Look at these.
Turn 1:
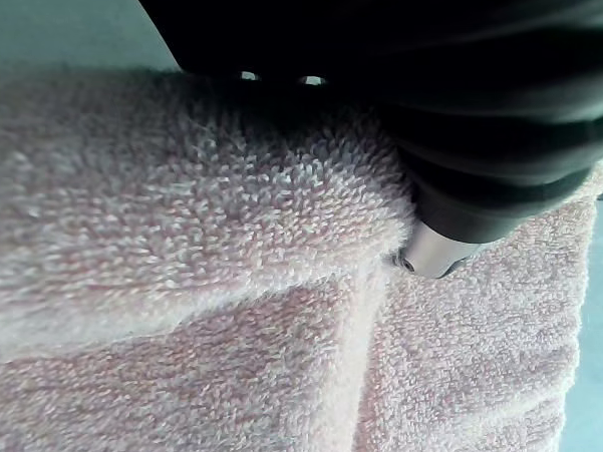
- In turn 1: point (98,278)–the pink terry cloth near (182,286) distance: 1.7 cm
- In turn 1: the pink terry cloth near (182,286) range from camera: 7.4 cm
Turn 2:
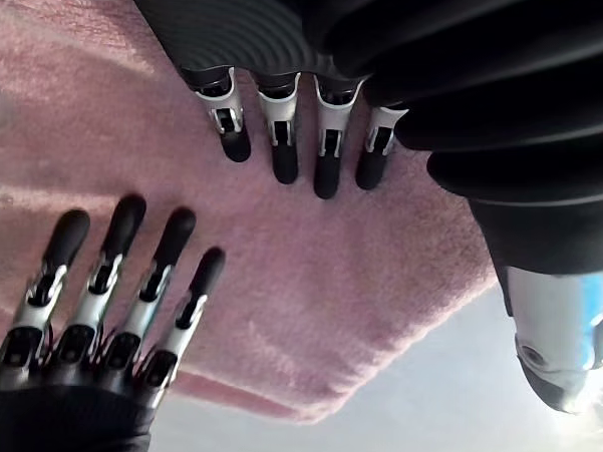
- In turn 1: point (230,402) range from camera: 7.6 cm
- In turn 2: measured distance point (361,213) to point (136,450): 17.6 cm
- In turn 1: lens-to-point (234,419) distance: 7.6 cm
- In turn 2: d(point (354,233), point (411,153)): 6.0 cm
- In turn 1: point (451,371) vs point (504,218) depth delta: 3.7 cm
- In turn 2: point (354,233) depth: 19.7 cm
